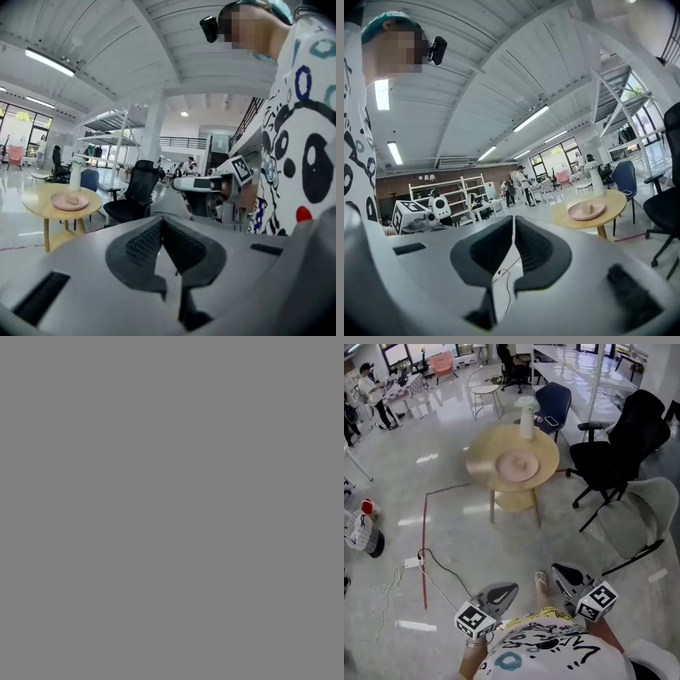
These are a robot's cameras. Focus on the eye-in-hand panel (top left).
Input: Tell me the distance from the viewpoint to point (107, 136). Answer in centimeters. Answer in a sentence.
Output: In camera coordinates, point (107, 136) has a depth of 146.6 centimeters.
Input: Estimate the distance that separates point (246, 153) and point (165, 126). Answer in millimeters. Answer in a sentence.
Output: The direct distance between point (246, 153) and point (165, 126) works out to 6398 millimeters.
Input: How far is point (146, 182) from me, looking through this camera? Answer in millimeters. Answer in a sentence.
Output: Point (146, 182) has a depth from the camera of 1464 millimeters.
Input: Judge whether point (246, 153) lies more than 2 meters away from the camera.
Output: yes
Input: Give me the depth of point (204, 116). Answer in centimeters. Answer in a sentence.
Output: In this image, the depth of point (204, 116) is roughly 729.4 centimeters.
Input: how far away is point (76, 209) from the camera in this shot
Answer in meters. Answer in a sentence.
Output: The depth of point (76, 209) is 0.411 meters.
